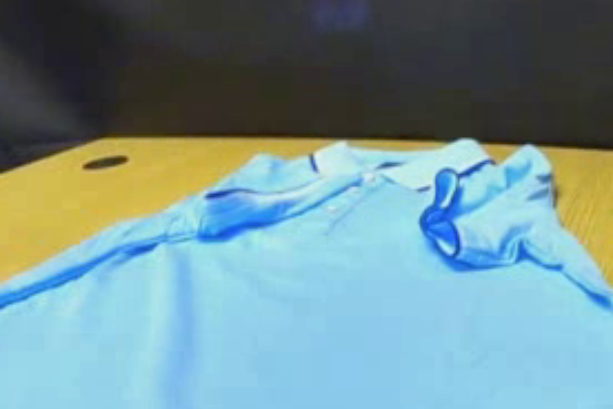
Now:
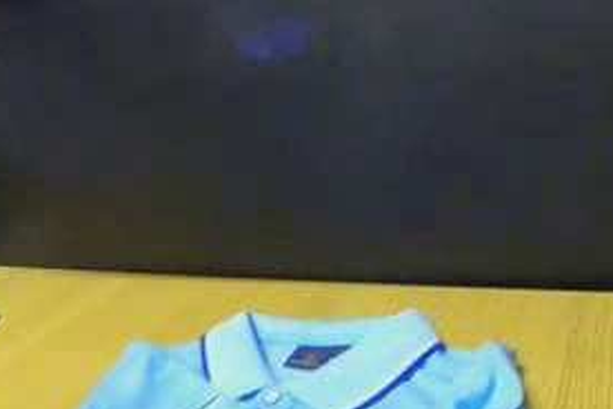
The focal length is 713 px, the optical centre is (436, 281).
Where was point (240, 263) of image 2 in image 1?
[326, 128]
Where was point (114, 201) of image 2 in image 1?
[237, 74]
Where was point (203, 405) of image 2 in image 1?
[313, 185]
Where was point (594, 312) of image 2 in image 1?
[605, 161]
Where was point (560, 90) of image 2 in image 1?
out of view
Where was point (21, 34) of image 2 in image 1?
out of view
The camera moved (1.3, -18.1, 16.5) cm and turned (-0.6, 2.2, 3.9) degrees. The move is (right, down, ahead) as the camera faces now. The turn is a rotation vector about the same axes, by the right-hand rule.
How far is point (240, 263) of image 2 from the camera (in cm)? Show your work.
Same point in image 1: (326, 128)
Lens distortion: too large to triangulate
Depth by eye ~ 61.8 cm
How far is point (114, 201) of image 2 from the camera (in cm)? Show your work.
Same point in image 1: (237, 74)
Lens distortion: too large to triangulate
Depth by eye ~ 59.9 cm
